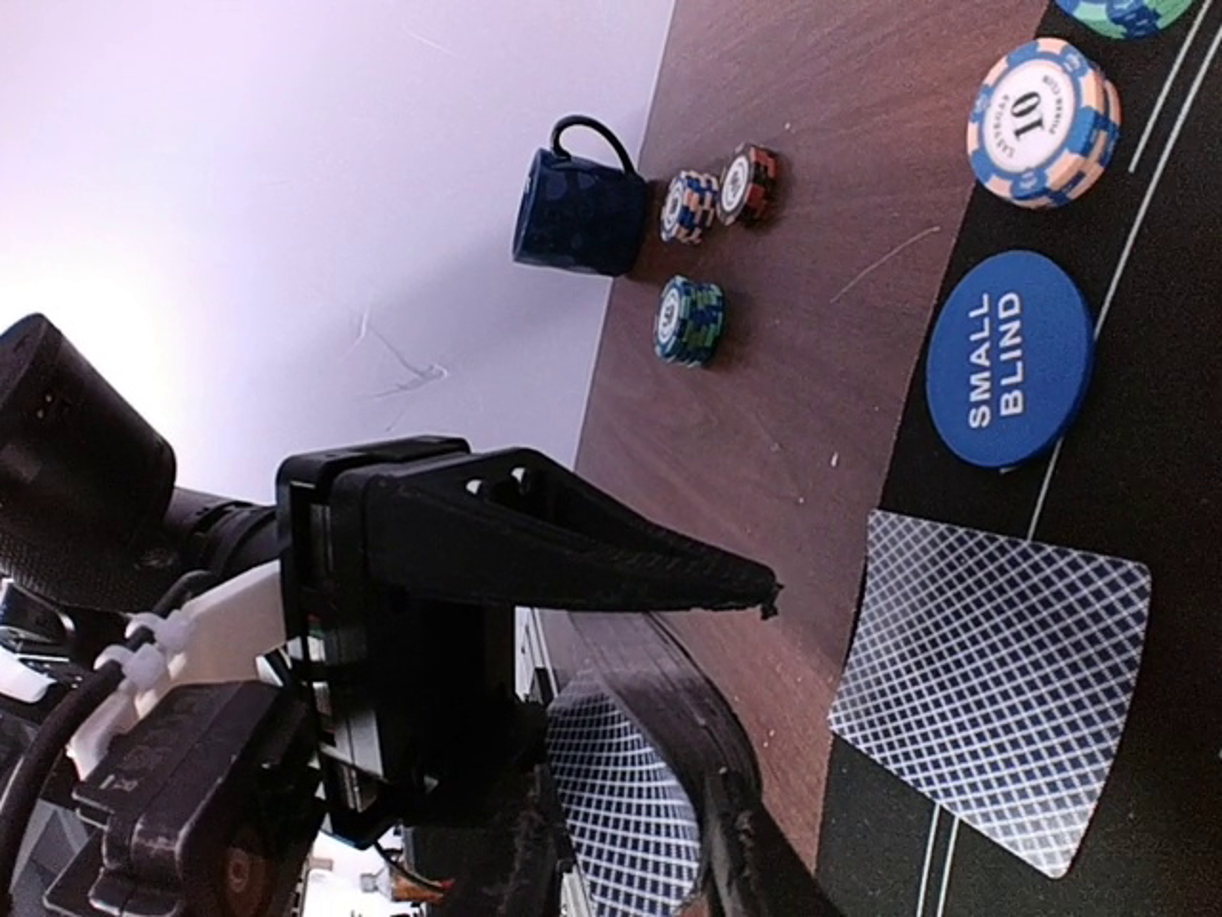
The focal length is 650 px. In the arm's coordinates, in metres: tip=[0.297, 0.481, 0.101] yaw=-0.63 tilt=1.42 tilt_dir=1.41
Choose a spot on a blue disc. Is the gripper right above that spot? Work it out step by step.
Blue disc: pixel (1012, 344)
Spot straight below the gripper: (631, 800)
Offset right in the picture: about 0.049 m
Offset up in the picture: about 0.078 m
Picture right, in the arm's axes = (cos(yaw), sin(yaw)) = (cos(-0.63), sin(-0.63)) = (0.808, -0.589)
Picture up, in the arm's axes = (-sin(yaw), cos(yaw)) = (0.589, 0.808)
Move = offset right * picture right + offset up * picture up = 0.049 * (0.808, -0.589) + 0.078 * (0.589, 0.808) = (0.086, 0.034) m
Target = tip + move = (0.297, 0.481) + (0.086, 0.034) = (0.383, 0.515) m
Length of the move = sqrt(0.086^2 + 0.034^2) = 0.092 m
Lined up (within 0.02 m)? 0.092 >= 0.02, so no
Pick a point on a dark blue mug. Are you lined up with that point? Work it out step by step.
Dark blue mug: pixel (583, 211)
Spot straight below the gripper: (631, 800)
Offset right in the picture: about -0.130 m
Offset up in the picture: about 0.385 m
Picture right, in the arm's axes = (cos(yaw), sin(yaw)) = (cos(-0.63), sin(-0.63)) = (0.808, -0.589)
Picture up, in the arm's axes = (-sin(yaw), cos(yaw)) = (0.589, 0.808)
Move = offset right * picture right + offset up * picture up = -0.130 * (0.808, -0.589) + 0.385 * (0.589, 0.808) = (0.122, 0.388) m
Target = tip + move = (0.297, 0.481) + (0.122, 0.388) = (0.419, 0.869) m
Length of the move = sqrt(0.122^2 + 0.388^2) = 0.407 m
Lined up (within 0.02 m)? 0.407 >= 0.02, so no
